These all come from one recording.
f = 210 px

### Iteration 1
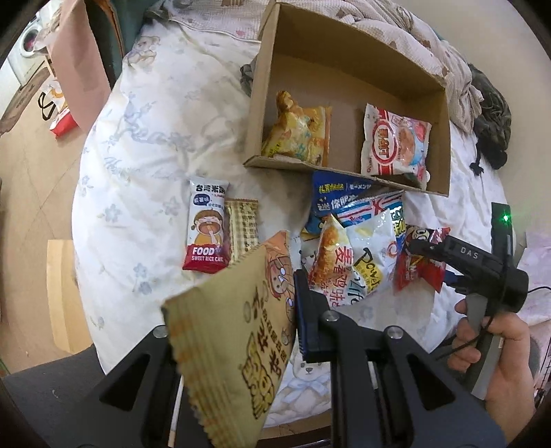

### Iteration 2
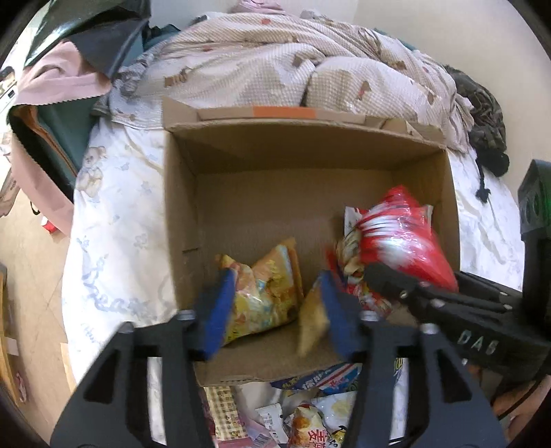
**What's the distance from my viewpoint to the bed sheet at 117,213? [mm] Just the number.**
251

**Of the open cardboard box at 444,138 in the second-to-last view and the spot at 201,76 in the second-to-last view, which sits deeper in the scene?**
spot at 201,76 in the second-to-last view

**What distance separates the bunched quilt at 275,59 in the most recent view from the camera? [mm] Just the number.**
345

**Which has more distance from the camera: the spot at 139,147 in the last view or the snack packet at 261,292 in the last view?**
spot at 139,147 in the last view

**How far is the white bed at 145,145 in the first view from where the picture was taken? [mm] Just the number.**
217

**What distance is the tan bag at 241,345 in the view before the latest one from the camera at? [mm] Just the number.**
55

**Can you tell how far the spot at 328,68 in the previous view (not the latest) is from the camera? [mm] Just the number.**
254

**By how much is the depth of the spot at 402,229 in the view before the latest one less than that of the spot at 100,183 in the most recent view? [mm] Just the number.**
46

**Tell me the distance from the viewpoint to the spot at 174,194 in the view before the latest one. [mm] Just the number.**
212

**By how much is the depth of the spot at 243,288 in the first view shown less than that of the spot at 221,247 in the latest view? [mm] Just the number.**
152

